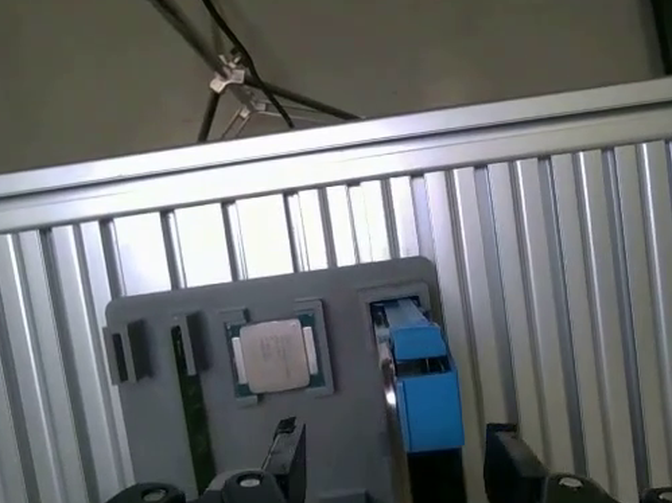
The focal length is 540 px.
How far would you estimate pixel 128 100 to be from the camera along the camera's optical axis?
3.870 ft

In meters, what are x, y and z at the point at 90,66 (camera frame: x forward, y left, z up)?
(1.187, 0.530, 0.400)

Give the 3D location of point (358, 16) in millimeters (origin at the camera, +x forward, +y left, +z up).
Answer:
(1156, -50, 499)

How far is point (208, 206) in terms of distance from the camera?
34.1 cm

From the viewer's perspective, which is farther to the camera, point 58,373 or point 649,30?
point 649,30

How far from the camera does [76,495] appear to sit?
339 millimetres

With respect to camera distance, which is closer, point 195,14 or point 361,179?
point 361,179

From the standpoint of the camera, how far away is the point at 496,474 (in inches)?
5.49

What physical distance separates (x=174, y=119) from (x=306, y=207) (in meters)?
0.933

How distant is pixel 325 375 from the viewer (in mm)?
321

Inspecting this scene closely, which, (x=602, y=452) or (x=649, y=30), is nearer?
(x=602, y=452)

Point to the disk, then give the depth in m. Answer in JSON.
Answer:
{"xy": [423, 394], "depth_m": 0.178}

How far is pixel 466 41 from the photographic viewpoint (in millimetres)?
1142

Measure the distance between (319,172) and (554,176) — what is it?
14.8cm

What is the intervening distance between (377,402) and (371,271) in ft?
0.269

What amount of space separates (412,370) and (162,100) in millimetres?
1129

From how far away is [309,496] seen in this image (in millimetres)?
330

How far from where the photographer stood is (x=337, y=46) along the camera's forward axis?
1153mm
